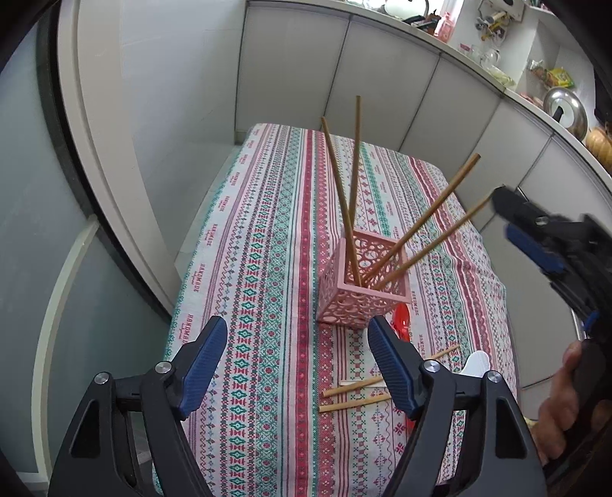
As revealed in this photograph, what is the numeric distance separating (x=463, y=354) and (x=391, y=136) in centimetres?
100.6

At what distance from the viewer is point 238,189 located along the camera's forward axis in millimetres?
400

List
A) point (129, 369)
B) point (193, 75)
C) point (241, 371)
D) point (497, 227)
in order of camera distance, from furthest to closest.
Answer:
point (497, 227) → point (193, 75) → point (129, 369) → point (241, 371)

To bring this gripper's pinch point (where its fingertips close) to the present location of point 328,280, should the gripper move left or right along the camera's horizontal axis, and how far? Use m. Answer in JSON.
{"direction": "right", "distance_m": 0.033}

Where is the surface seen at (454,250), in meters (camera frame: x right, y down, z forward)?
(0.333, -0.017, 0.423)

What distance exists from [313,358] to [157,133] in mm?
524

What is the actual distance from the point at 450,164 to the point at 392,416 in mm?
1274

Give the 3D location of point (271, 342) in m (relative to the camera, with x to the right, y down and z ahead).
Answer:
(-0.032, 0.098, 0.261)

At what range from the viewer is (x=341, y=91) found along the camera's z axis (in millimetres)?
801

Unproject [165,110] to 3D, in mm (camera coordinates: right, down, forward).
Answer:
(-298, -330, 384)

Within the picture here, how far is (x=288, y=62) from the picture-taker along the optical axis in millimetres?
707

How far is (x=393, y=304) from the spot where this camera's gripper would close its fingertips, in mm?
131

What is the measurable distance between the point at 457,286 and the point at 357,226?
224mm

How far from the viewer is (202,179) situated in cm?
75.9

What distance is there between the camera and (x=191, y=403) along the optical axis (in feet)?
0.208

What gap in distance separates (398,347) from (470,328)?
1.187 ft

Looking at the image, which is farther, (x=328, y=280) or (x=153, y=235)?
(x=153, y=235)

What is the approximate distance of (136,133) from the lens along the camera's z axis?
1.041ft

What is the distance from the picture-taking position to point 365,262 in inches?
11.04

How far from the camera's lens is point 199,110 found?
21.97 inches

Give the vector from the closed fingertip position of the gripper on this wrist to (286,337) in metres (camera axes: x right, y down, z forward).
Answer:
(-0.014, 0.058, 0.138)

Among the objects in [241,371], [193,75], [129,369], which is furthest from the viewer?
[193,75]

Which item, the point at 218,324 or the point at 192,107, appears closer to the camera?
the point at 218,324

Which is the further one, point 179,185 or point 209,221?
point 179,185

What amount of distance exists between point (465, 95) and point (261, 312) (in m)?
1.223

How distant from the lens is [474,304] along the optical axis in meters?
0.347

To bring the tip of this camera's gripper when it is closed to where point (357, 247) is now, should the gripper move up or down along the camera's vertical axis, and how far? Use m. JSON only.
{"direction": "up", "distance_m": 0.048}
